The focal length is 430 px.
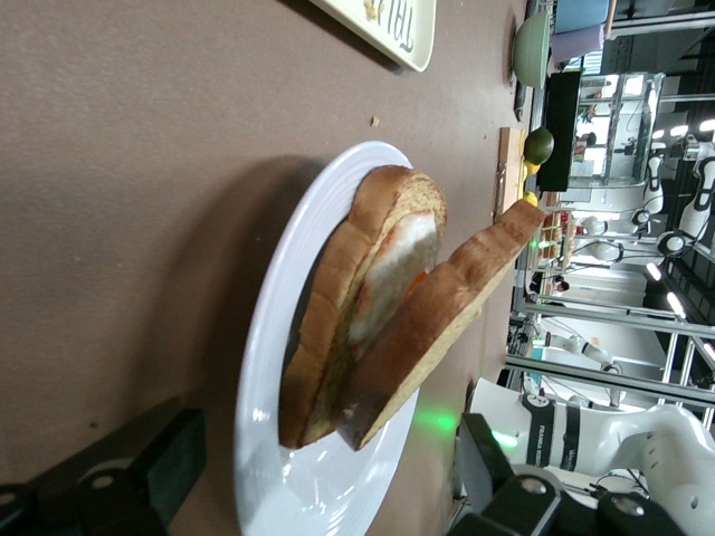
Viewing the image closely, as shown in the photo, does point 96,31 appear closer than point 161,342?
Yes

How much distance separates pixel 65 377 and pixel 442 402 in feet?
1.787

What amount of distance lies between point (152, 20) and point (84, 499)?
0.131 meters

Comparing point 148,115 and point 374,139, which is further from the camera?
point 374,139

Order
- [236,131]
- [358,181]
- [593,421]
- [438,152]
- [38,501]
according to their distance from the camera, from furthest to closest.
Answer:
[593,421], [438,152], [358,181], [236,131], [38,501]

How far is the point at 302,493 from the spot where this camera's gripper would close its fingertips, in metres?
0.057

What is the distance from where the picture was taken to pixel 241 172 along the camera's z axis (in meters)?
0.173

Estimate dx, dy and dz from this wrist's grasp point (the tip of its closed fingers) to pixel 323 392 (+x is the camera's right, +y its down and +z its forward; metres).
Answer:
(-0.007, -0.008, 0.032)

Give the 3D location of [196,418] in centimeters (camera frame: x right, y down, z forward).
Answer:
(-5.5, 4.8, 14.4)

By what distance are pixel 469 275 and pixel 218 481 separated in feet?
0.442

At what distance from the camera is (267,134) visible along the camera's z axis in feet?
0.604

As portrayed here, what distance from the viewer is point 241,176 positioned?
6.81 inches

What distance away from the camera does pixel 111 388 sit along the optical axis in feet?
0.427

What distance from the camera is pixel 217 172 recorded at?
0.160 meters

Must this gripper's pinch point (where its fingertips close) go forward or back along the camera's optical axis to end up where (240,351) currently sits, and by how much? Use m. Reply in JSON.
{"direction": "forward", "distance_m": 0.020}

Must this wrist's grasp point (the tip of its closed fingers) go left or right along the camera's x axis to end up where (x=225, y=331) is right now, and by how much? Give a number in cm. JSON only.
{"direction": "left", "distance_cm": 4.4}

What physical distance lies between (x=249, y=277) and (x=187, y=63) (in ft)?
0.274

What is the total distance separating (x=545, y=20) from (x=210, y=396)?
894mm

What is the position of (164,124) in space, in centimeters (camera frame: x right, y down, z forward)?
(-6.2, -4.7, 13.7)

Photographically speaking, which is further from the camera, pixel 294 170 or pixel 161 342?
pixel 294 170

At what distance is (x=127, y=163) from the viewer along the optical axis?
0.416 ft

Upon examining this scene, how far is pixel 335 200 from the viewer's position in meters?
0.179

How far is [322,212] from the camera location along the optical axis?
17.0cm

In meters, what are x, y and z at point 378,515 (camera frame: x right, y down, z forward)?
(0.015, 0.217, 0.384)

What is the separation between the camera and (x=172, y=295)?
14.7cm

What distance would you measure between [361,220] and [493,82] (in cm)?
59.7

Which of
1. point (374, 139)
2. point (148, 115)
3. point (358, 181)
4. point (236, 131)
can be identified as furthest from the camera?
point (374, 139)
